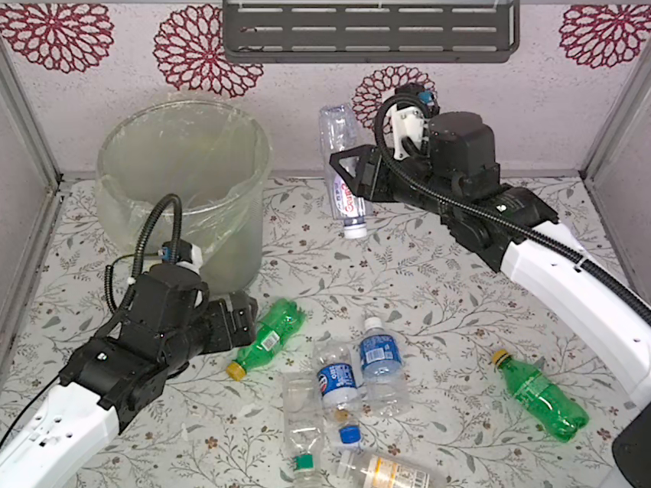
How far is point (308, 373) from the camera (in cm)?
94.3
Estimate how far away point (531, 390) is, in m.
0.869
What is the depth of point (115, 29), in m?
1.016
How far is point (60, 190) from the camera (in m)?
1.245
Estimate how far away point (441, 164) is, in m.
0.610
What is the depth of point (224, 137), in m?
0.972
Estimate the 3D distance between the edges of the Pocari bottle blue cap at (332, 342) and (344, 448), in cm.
17.2
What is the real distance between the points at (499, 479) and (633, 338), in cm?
45.9
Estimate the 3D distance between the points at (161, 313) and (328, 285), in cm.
51.9
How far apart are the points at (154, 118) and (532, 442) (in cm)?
79.1
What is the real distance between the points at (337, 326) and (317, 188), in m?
0.343
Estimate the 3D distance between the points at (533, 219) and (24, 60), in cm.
94.0
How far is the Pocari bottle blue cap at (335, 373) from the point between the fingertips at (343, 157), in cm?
33.6
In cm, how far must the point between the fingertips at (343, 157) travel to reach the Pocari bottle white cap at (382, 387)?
39.7
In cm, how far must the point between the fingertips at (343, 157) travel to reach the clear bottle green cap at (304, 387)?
36.2
